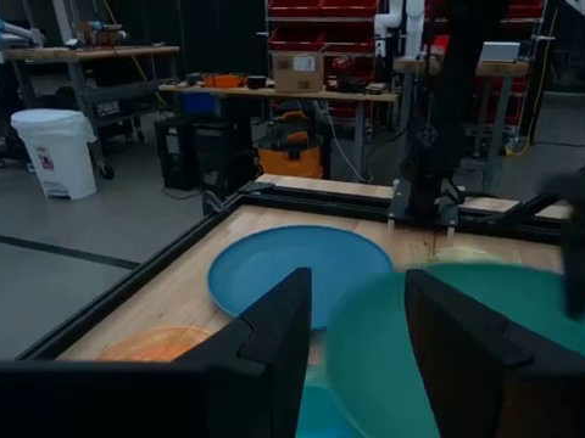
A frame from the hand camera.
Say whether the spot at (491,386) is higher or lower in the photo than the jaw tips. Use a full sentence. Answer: In the photo, the spot at (491,386) appears lower than the jaw tips.
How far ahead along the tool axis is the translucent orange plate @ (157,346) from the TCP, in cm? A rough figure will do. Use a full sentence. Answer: Along the gripper's pointing direction, the translucent orange plate @ (157,346) lies ahead of the fingertips by 28 centimeters.
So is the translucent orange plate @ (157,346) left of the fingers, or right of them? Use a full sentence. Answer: Relative to the gripper, the translucent orange plate @ (157,346) is on the left.
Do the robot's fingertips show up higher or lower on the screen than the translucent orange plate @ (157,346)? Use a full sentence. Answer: The robot's fingertips are higher in the frame.
